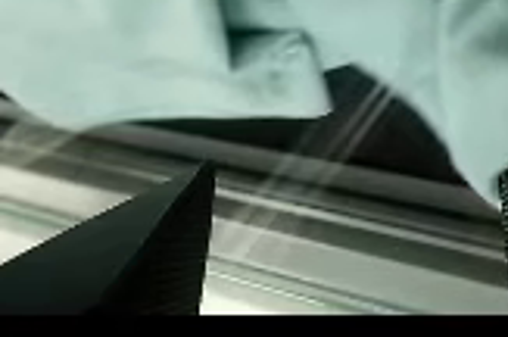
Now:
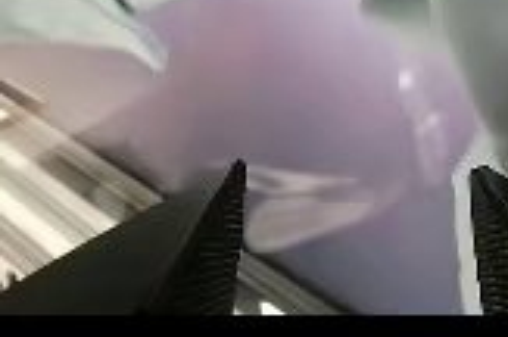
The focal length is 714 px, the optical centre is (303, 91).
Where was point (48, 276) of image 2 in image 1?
on the gripper
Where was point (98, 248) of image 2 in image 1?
on the gripper
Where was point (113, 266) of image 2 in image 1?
on the gripper
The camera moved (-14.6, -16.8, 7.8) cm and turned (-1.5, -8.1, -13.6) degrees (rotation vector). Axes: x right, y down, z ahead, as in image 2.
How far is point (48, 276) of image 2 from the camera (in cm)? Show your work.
In image 1: it moves with the camera, so can't triangulate
Depth by eye ≈ 11.3 cm
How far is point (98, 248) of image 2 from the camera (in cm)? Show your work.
In image 1: it moves with the camera, so can't triangulate
Depth by eye ≈ 12.4 cm
